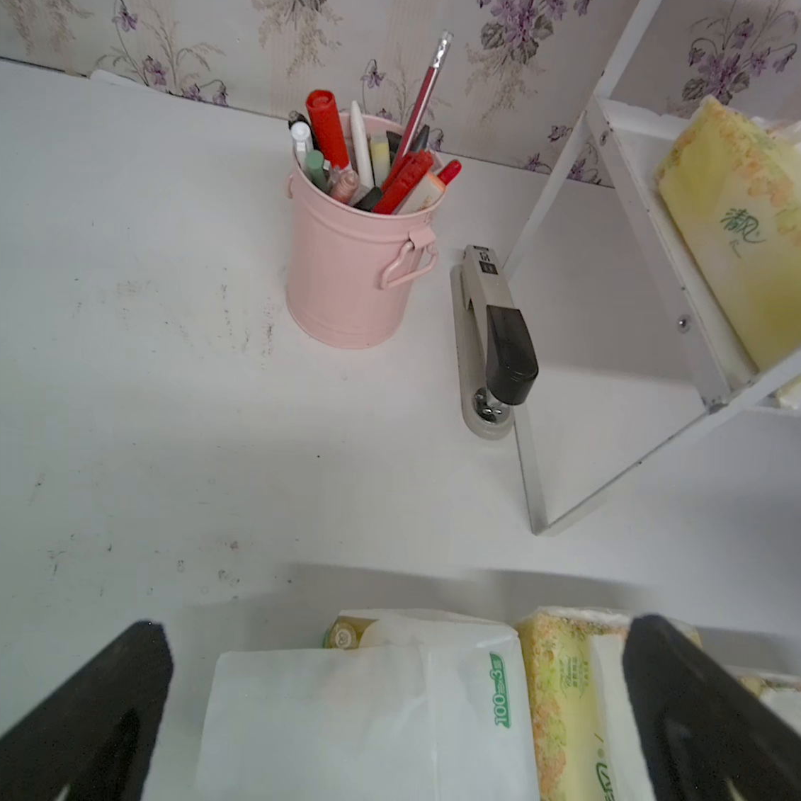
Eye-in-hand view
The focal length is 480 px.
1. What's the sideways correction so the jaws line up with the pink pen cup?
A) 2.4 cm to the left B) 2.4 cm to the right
A)
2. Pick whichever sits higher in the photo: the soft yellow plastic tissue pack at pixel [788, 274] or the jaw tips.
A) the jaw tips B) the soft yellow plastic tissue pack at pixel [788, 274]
B)
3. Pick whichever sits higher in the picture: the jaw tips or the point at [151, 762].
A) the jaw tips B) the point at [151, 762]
A)
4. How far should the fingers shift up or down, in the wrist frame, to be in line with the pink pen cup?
1.9 cm up
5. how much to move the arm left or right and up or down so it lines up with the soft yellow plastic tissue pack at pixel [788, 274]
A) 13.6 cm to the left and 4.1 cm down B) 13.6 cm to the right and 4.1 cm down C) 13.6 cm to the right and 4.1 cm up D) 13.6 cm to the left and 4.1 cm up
C)
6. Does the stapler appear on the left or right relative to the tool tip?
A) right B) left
A)
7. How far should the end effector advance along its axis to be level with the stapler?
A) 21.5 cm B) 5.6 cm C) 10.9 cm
A)
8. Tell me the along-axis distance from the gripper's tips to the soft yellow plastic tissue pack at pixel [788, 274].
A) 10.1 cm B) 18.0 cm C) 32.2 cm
A)
